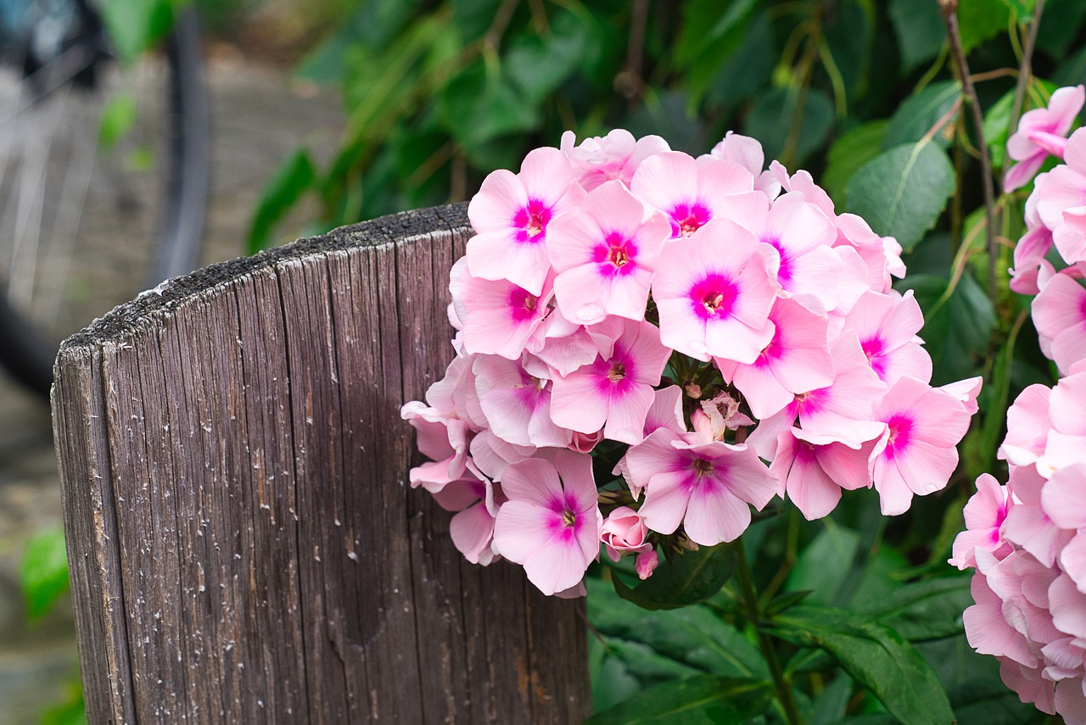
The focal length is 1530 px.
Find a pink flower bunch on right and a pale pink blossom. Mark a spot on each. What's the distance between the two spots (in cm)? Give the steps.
Pink flower bunch on right: at (671, 359), depth ≈ 33.3 cm
Pale pink blossom: at (698, 485), depth ≈ 32.1 cm
Difference in the image plane ≈ 2.7 cm
Depth difference = 33.3 - 32.1 = 1.2 cm
Total distance = √(difference in the image plane² + depth difference²) = √(2.7² + 1.2²) = 3.0 cm
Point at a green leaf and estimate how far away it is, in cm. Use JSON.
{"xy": [675, 632], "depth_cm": 41.3}
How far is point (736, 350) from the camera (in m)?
0.30
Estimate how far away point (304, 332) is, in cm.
35.2
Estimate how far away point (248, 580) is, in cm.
35.3
